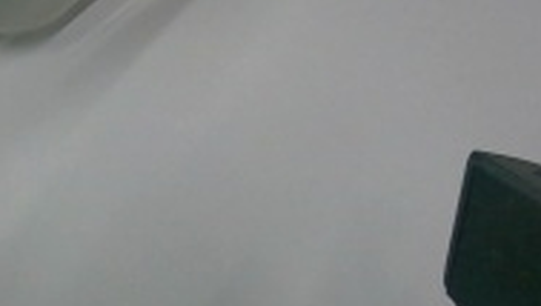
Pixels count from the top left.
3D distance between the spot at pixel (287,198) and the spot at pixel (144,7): 0.09 metres
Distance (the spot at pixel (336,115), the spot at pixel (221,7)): 0.06 metres
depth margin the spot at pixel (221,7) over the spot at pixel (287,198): 0.05 metres
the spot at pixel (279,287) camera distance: 0.15 metres
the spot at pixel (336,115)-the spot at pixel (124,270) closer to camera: The spot at pixel (124,270)
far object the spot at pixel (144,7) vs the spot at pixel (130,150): The spot at pixel (144,7)
